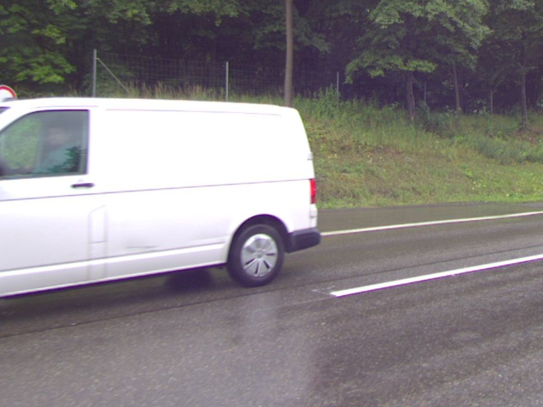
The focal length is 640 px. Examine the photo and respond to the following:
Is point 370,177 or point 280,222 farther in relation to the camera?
point 370,177

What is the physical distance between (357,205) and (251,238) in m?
9.37

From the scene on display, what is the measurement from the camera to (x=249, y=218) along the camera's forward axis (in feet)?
22.8

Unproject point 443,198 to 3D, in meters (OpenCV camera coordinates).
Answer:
(4.74, -0.12, 17.32)

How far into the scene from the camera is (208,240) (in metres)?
6.69

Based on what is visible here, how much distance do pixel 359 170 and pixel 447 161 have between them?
409 centimetres

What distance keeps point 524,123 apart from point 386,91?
35.9ft

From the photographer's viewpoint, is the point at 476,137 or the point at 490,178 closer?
the point at 490,178

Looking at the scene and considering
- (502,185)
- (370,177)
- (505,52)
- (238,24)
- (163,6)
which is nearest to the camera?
(370,177)

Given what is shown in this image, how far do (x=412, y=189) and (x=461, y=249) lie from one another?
8.70m

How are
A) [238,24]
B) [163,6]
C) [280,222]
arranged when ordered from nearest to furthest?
[280,222], [163,6], [238,24]

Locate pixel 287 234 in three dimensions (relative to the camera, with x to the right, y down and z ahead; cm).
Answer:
(20, 32, 721)

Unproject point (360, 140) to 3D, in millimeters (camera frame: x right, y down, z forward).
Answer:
(2722, -1845, 19329)

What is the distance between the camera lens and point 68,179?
5979mm

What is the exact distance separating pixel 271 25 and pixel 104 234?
57.7 feet

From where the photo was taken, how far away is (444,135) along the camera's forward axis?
23.5 m

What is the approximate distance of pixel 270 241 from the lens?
7096mm

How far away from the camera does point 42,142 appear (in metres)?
5.99

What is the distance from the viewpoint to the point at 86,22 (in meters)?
25.1

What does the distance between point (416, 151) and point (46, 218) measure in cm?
1579

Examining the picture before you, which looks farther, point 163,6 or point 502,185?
point 163,6

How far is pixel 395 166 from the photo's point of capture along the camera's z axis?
1858 centimetres

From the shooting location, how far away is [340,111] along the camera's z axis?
23.2 metres
